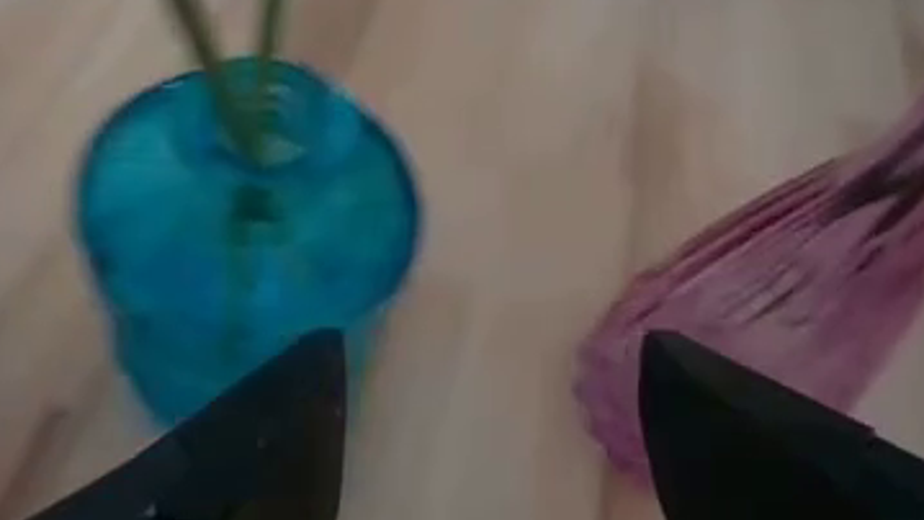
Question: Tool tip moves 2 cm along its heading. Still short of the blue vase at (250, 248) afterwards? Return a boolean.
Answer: true

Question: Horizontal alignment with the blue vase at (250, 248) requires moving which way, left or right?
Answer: left

